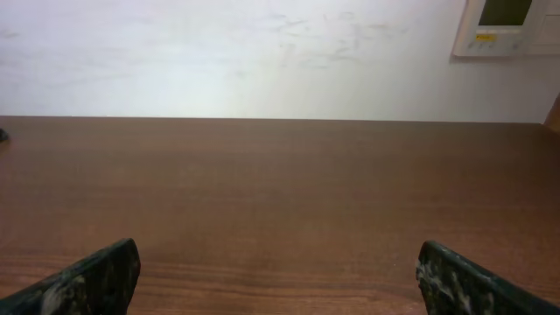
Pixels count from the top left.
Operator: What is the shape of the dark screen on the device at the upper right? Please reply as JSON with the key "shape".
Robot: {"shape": "rectangular"}
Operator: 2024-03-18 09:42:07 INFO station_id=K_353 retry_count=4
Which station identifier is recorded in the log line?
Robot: K_353
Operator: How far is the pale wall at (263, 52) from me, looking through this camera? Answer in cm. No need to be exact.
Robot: 57 cm, roughly.
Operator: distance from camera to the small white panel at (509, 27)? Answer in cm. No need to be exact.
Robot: About 53 cm from the camera.
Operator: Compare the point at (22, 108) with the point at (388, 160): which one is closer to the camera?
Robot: The point at (388, 160) is closer.
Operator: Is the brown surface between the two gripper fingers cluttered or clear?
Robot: The brown surface between the gripper fingers is clear.
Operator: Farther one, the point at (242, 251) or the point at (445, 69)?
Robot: The point at (445, 69), it's more distant.
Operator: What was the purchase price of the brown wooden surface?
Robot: The photo cannot show what the brown wooden surface cost.
